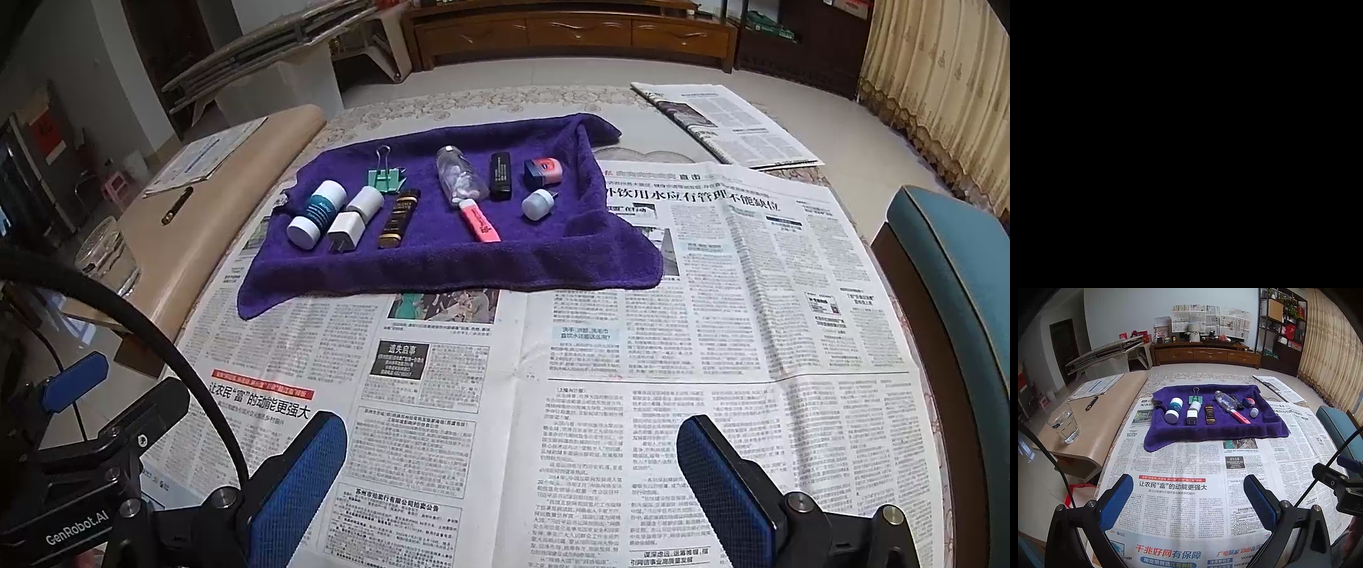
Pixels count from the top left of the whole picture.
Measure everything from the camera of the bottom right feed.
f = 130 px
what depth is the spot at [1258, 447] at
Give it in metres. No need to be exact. Looks like 0.29 metres.
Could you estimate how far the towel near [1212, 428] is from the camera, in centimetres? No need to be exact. The depth is 29 centimetres.
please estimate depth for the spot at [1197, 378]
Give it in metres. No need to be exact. About 0.55 metres from the camera.
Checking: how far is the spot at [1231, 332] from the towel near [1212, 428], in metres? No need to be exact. Close to 2.18 metres.
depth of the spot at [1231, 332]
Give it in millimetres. Around 1537 millimetres.
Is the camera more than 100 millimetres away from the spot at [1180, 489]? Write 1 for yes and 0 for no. 1
